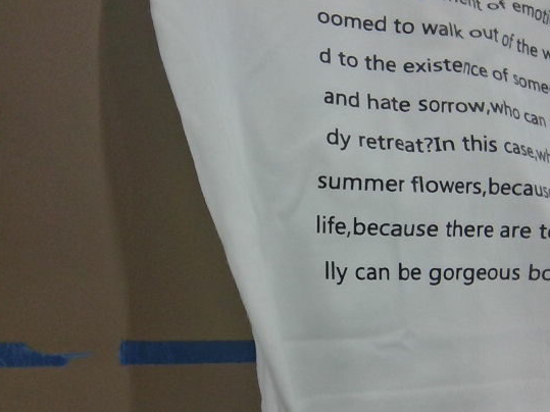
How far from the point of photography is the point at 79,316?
198 mm

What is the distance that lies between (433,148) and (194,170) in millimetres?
119

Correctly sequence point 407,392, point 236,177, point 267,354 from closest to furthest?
1. point 267,354
2. point 236,177
3. point 407,392

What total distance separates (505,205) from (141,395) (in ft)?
0.64

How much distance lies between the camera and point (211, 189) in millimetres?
197

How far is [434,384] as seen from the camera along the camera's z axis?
23.0 cm

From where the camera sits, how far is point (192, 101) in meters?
0.21

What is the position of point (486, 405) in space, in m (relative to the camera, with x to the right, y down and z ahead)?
(0.105, 0.099, 0.236)

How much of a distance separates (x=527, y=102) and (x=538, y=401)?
158mm

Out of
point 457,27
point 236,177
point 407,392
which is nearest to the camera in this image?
point 236,177

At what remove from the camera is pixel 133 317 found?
8.02 inches

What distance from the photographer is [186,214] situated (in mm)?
216

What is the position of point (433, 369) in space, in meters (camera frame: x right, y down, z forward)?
(0.076, 0.079, 0.229)

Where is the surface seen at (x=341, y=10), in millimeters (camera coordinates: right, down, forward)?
(33, -98, 241)

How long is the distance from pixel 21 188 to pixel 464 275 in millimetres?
208

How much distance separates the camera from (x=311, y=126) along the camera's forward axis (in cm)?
22.7

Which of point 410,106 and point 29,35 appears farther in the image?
point 410,106

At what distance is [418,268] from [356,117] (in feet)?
0.26

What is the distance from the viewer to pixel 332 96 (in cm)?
23.2

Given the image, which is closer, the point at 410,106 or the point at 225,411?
the point at 225,411

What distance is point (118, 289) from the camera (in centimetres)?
20.4

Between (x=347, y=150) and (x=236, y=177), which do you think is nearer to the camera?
(x=236, y=177)
